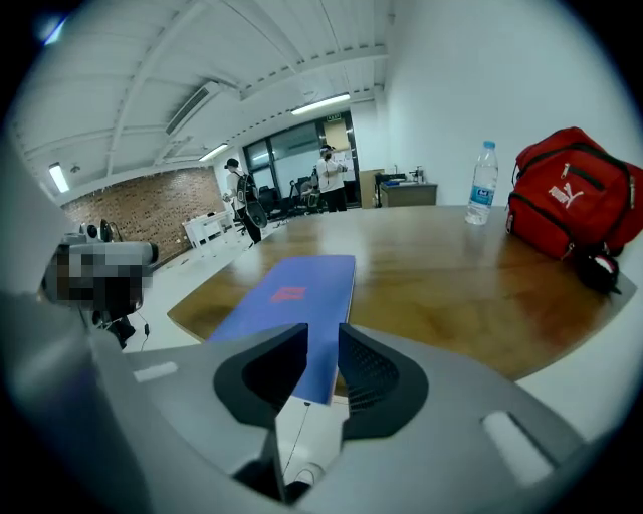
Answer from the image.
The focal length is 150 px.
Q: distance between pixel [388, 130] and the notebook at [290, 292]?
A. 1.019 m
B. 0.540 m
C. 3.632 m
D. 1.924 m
C. 3.632 m
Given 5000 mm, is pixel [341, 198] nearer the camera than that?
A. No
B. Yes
B. Yes
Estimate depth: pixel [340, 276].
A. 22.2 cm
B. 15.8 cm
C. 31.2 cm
A. 22.2 cm
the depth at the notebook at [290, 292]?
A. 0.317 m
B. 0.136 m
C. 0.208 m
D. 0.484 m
C. 0.208 m
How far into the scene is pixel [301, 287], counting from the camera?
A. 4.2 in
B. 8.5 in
B. 8.5 in
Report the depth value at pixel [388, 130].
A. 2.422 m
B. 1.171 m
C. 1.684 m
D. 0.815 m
A. 2.422 m
